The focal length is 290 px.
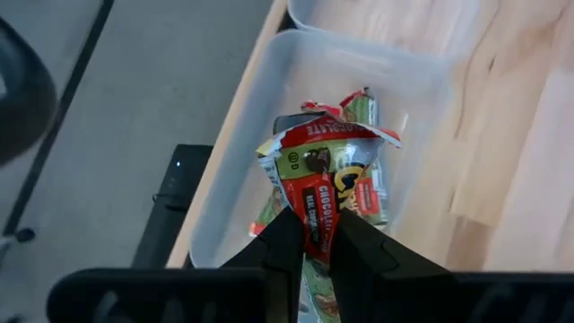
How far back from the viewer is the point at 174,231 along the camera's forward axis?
0.628 m

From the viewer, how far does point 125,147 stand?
135.3 cm

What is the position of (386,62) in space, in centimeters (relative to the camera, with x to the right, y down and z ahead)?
(9.5, -10.0, 28.3)

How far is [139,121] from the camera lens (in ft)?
4.438

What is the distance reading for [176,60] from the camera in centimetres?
135.0

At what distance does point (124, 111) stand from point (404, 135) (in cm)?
144.6

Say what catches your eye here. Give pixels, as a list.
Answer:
- clear bin [242,170]

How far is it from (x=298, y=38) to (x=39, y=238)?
1710mm

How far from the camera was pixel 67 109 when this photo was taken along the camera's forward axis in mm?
1460

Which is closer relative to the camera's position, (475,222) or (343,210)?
(343,210)

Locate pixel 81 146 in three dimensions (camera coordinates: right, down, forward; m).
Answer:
(-1.022, -0.086, 1.413)

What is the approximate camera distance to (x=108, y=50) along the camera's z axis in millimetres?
1453

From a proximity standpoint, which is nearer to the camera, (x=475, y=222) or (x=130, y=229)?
(x=475, y=222)

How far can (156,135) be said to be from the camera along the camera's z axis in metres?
1.320

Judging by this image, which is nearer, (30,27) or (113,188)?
(113,188)

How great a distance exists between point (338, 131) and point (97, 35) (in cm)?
183.7

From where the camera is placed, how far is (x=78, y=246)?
52.67 inches

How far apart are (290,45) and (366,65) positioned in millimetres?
81
